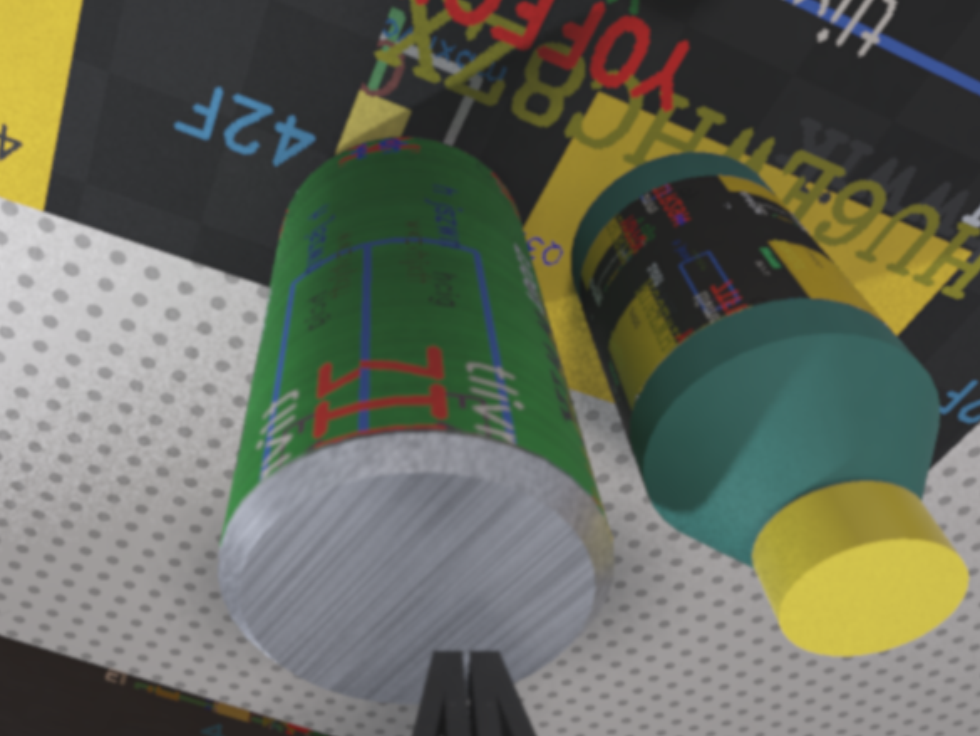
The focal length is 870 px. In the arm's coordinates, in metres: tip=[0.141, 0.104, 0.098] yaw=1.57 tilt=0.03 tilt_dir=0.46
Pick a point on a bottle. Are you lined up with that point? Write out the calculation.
Bottle: pixel (768, 401)
Spot straight below the gripper: (455, 569)
Error right in the image ≈ 0.057 m
Error up in the image ≈ 0.010 m
Image right, in the arm's axes = (cos(yaw), sin(yaw)) = (cos(1.57), sin(1.57)) = (0.001, 1.000)
Image up, in the arm's axes = (-sin(yaw), cos(yaw)) = (-1.000, 0.001)
Move = error right * image right + error up * image up = 0.057 * (0.001, 1.000) + 0.010 * (-1.000, 0.001) = (-0.010, 0.057) m
Target = tip + move = (0.141, 0.104) + (-0.010, 0.057) = (0.131, 0.161) m
Distance to move = sqrt((-0.010)^2 + 0.057^2) = 0.058 m
Lined up (within 0.02 m)? 0.058 >= 0.02, so no
